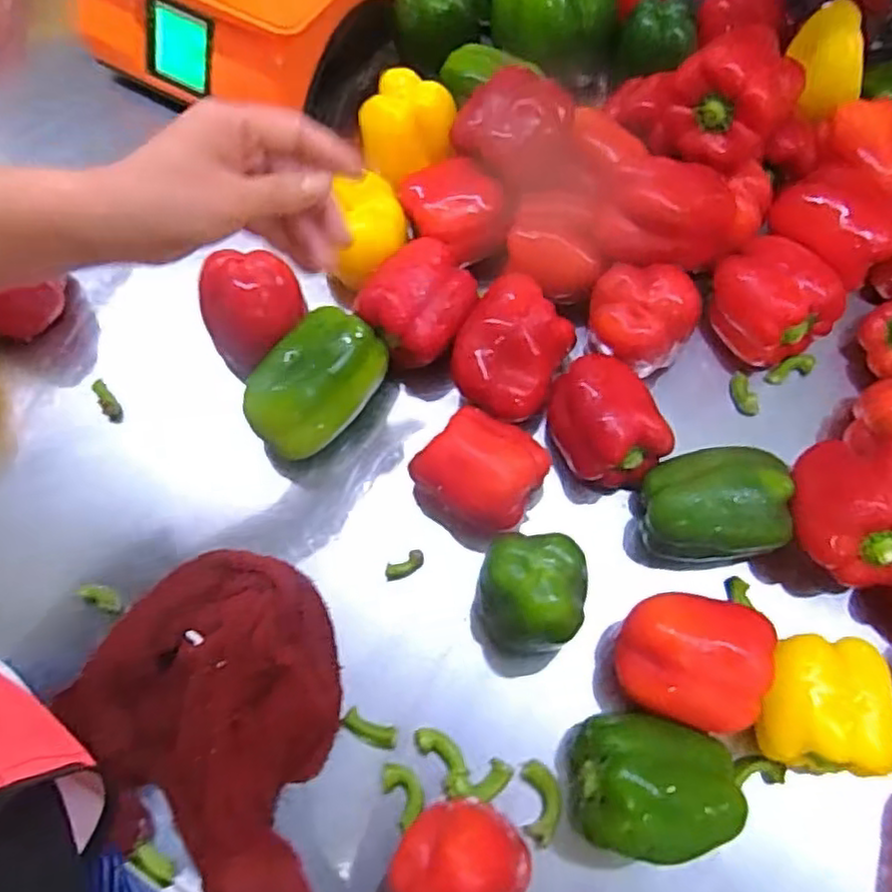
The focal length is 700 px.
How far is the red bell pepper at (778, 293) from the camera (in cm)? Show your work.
Edge pixels: (718, 338), (823, 261)
Actual size ≈ 10.0 cm
Size in pixels = √((823 - 718)² + (338 - 261)²) = 130 px
Depth = focal length · actual size / size in pixels = 700 · 10.0 / 130 = 53.8 cm
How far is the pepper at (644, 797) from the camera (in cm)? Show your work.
Edge pixels: (568, 802), (747, 803)
Actual size ≈ 10.8 cm
Size in pixels = √((747 - 568)² + (803 - 802)²) = 179 px
Depth = focal length · actual size / size in pixels = 700 · 10.8 / 179 = 42.2 cm
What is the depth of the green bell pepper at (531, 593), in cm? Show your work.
Edge pixels: (531, 535), (531, 654)
Actual size ≈ 7.7 cm
Size in pixels = 654 - 535 = 119 px
Depth = focal length · actual size / size in pixels = 700 · 7.7 / 119 = 45.3 cm
